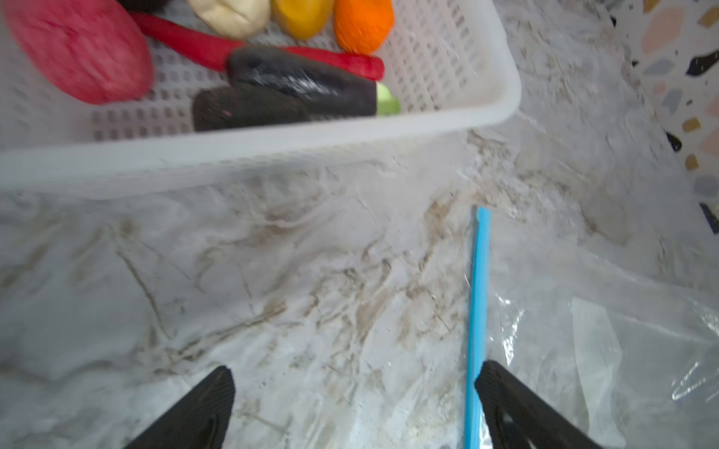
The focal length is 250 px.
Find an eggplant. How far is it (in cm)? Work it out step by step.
Pixel: (240, 105)
Opposite edges: (192, 110), (299, 100)
Apparent size = √((299 − 192)² + (110 − 100)²) = 107 px
True size ≈ 7.3 cm
Depth = focal length × true size ÷ apparent size = 250 × 7.3 ÷ 107 = 17.1 cm
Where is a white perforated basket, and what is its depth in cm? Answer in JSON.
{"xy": [63, 156], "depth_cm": 9.7}
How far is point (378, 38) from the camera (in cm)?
25.1
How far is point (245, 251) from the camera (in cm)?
20.6
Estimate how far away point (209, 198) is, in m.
0.21
